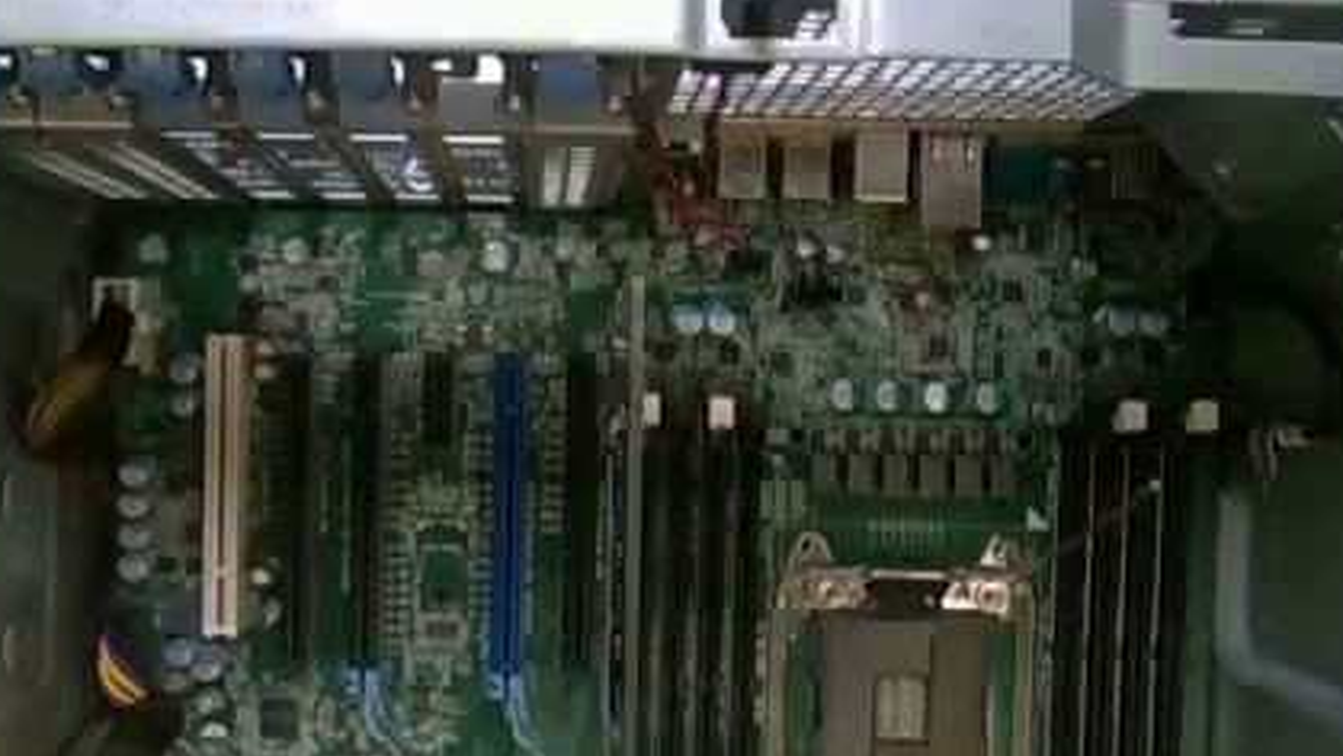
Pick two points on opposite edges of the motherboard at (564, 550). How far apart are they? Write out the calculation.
Actual size: about 31.0 cm
Edges: (116, 550), (1187, 550)
Size in pixels = 1187 - 116 = 1071 px
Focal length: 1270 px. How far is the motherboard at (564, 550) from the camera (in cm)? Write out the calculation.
Depth = focal length * actual size / size in pixels = 1270 * 31.0 / 1071 = 36.8 cm
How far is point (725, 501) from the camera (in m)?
0.37
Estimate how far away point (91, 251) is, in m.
0.37
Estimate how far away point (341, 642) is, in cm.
37.2
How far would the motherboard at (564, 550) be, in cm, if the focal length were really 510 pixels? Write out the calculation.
Depth = focal length * actual size / size in pixels = 510 * 31.0 / 1071 = 14.8 cm
